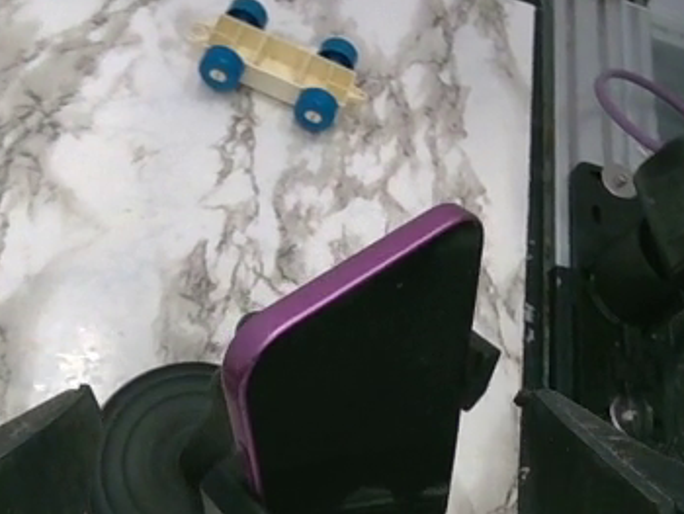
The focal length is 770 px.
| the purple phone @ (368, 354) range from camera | 16.8cm |
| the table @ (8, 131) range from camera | 44.4cm |
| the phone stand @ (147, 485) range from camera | 36.2cm |
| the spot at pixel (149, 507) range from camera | 35.8cm |
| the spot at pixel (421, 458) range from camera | 20.9cm |
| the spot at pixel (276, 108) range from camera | 50.9cm |
